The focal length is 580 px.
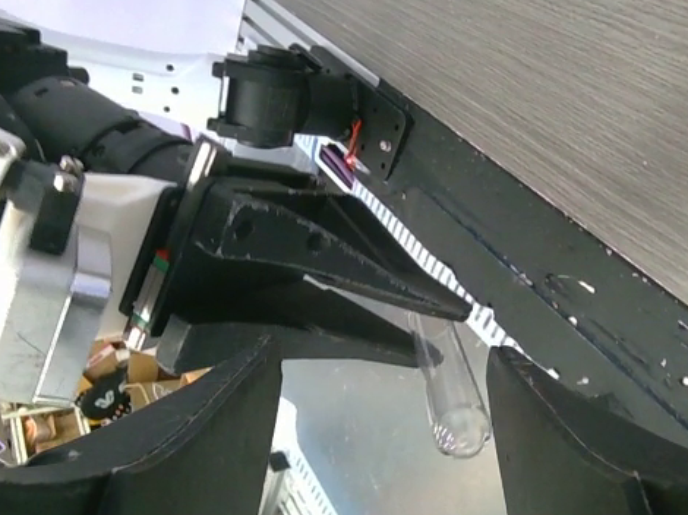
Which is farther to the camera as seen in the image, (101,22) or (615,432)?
(101,22)

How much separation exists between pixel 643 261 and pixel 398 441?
0.33 m

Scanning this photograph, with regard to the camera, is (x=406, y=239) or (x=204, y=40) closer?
(x=406, y=239)

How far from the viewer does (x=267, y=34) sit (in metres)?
0.77

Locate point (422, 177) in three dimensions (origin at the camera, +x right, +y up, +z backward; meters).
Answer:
(0.072, 0.072, -0.521)

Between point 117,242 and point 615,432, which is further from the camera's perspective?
point 117,242

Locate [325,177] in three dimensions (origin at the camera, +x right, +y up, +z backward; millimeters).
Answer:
(-20, 90, -662)

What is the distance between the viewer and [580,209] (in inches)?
15.18

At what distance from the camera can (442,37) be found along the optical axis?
49.2cm

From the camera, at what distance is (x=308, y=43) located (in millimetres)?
680

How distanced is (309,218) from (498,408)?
14.0 cm

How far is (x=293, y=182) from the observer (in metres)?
0.26

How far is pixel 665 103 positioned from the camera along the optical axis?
0.33 meters

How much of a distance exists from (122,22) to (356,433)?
1.904 ft

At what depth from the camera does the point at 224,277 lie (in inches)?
8.58

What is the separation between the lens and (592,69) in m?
0.37

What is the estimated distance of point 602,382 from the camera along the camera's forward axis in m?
0.37

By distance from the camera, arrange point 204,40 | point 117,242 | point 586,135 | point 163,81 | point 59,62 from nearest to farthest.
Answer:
point 117,242, point 59,62, point 586,135, point 163,81, point 204,40

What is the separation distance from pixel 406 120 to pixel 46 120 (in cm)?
33.8

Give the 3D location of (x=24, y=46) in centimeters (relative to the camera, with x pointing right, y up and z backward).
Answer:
(-14.2, 9.4, -27.0)

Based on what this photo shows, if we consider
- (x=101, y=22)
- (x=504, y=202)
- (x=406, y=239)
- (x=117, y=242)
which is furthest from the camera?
(x=101, y=22)

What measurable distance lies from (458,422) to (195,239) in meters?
0.10

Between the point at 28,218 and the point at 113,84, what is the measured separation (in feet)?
1.25
